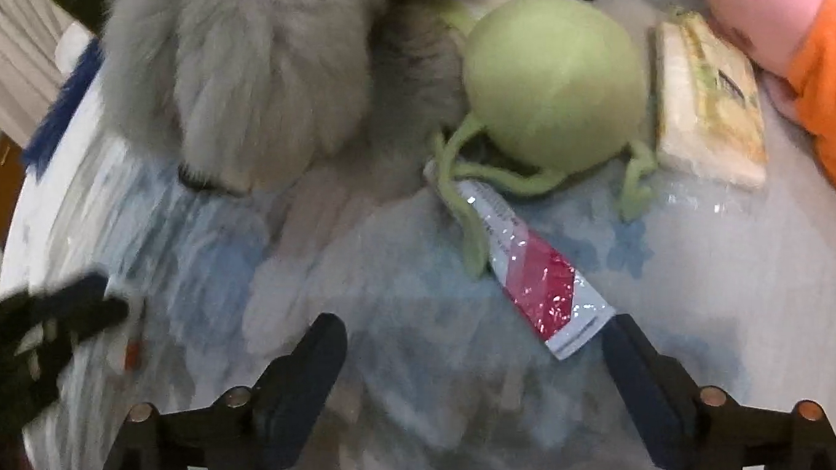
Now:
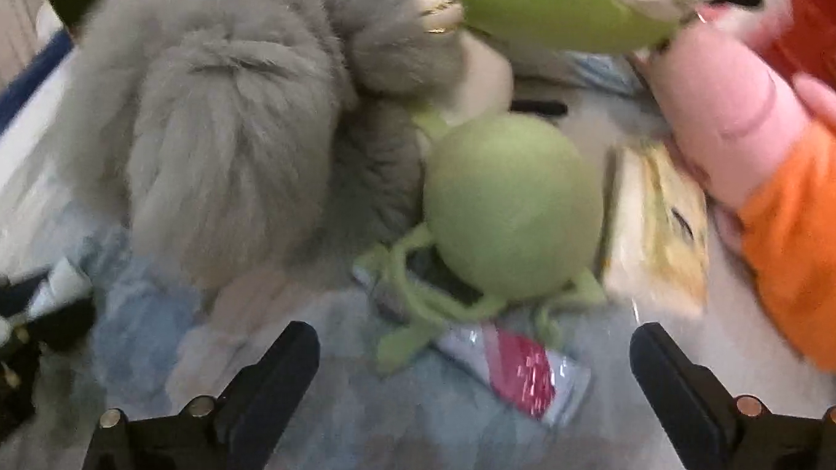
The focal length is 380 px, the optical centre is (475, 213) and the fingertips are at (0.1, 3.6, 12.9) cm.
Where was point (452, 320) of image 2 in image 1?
[513, 199]
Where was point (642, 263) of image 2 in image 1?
[696, 125]
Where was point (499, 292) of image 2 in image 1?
[555, 165]
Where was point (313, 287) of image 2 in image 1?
[375, 194]
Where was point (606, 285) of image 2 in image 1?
[663, 151]
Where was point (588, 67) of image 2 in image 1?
out of view
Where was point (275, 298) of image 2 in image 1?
[340, 211]
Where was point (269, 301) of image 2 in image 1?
[335, 215]
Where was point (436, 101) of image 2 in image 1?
out of view
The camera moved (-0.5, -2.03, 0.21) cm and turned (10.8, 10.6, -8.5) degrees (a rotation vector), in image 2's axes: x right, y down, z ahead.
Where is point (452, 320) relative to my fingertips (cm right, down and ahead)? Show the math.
In image 1: (513, 199)
Lens distortion: too large to triangulate
Depth: about 15.4 cm
Right of the camera: about -0.9 cm
Down from the camera: about 4.5 cm
From the fingertips = (right, down, depth) - fingertips = (-0.9, 4.5, 15.4) - (0.1, 3.6, 12.9) = (-1.0, 0.9, 2.5) cm
Between the fingers? no
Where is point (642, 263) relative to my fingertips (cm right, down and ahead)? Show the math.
In image 1: (696, 125)
Lens distortion: too large to triangulate
Depth: about 17.1 cm
Right of the camera: about 8.1 cm
Down from the camera: about 2.4 cm
From the fingertips = (right, down, depth) - fingertips = (8.1, 2.4, 17.1) - (0.1, 3.6, 12.9) = (8.0, -1.2, 4.2) cm
Between the fingers? no
